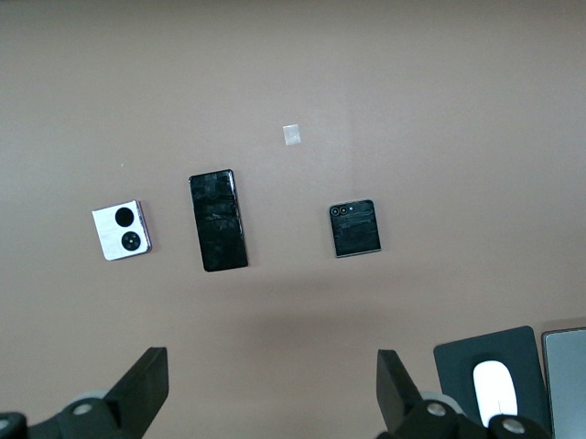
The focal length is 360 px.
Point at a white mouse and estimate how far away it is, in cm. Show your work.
Pixel: (493, 391)
Endpoints: (476, 395), (514, 387)
Apparent size = sqrt((514 - 476)^2 + (395 - 387)^2) = 39 px
Real size: about 5.9 cm
Distance from the camera = focal length * real size / apparent size = 360 * 5.9 / 39 = 54.5 cm
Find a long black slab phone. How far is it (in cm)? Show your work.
Pixel: (219, 221)
Endpoints: (210, 173), (226, 269)
Apparent size = sqrt((226 - 210)^2 + (269 - 173)^2) = 97 px
Real size: about 15.5 cm
Distance from the camera = focal length * real size / apparent size = 360 * 15.5 / 97 = 57.5 cm
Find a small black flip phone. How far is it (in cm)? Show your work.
Pixel: (354, 230)
Endpoints: (350, 202), (358, 254)
Apparent size = sqrt((358 - 350)^2 + (254 - 202)^2) = 53 px
Real size: about 8.2 cm
Distance from the camera = focal length * real size / apparent size = 360 * 8.2 / 53 = 55.7 cm
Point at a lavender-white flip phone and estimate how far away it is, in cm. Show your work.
Pixel: (121, 230)
Endpoints: (115, 205), (129, 256)
Apparent size = sqrt((129 - 115)^2 + (256 - 205)^2) = 53 px
Real size: about 8.5 cm
Distance from the camera = focal length * real size / apparent size = 360 * 8.5 / 53 = 57.7 cm
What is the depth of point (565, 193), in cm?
54.6
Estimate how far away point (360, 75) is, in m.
0.547
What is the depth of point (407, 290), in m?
0.568
